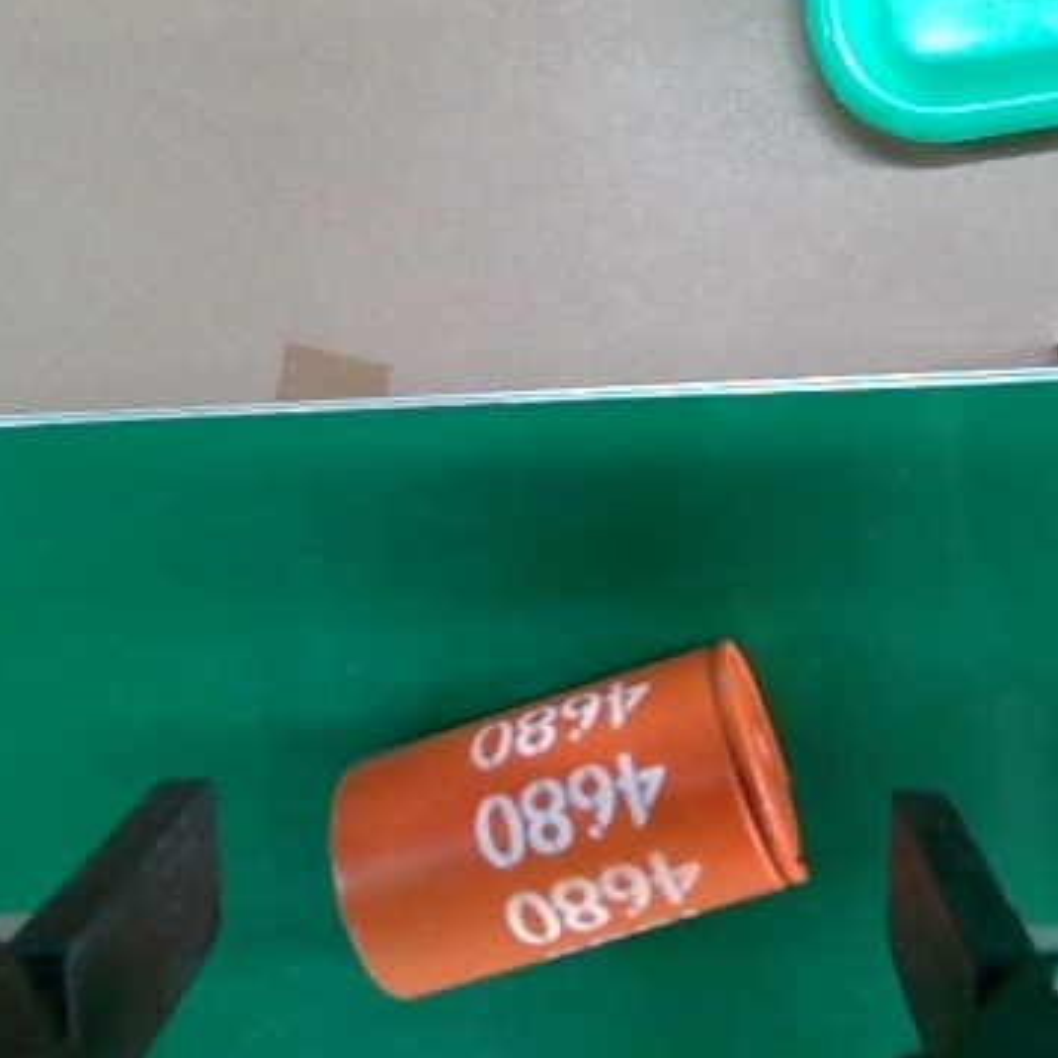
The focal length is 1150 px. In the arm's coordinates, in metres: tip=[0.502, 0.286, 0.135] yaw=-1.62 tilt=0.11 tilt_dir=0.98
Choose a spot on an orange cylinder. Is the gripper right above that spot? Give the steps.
Orange cylinder: at (564, 819)
Where the gripper would land: (601, 709)
Offset right in the picture ≈ -0.006 m
Offset up in the picture ≈ -0.017 m
Picture right, in the arm's axes = (cos(yaw), sin(yaw)) = (cos(-1.62), sin(-1.62)) = (-0.049, -0.999)
Picture up, in the arm's axes = (-sin(yaw), cos(yaw)) = (0.999, -0.049)
Move = offset right * picture right + offset up * picture up = -0.006 * (-0.049, -0.999) + (-0.017) * (0.999, -0.049) = (-0.017, 0.007) m
New position = tip + move = (0.502, 0.286) + (-0.017, 0.007) = (0.485, 0.293) m
Length of the move = sqrt((-0.017)^2 + 0.007^2) = 0.018 m
Lined up (within 0.02 m)? 0.018 < 0.02, so yes
